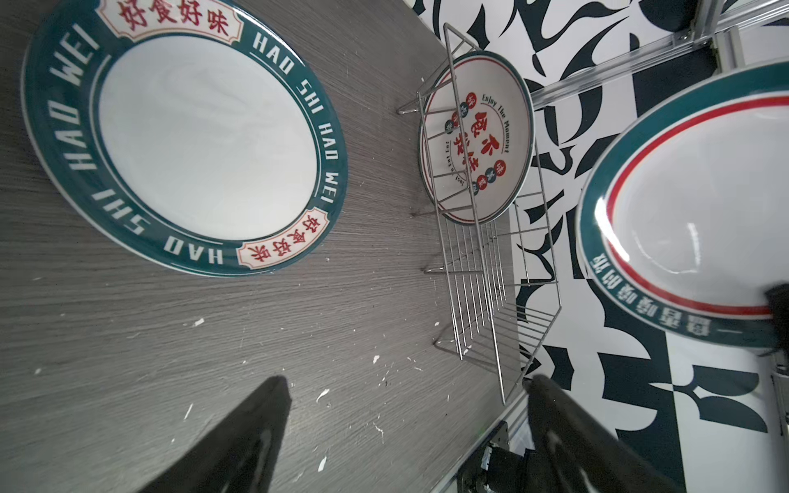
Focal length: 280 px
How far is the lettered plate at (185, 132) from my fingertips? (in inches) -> about 9.0 in
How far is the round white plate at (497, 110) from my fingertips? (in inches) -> about 12.9 in
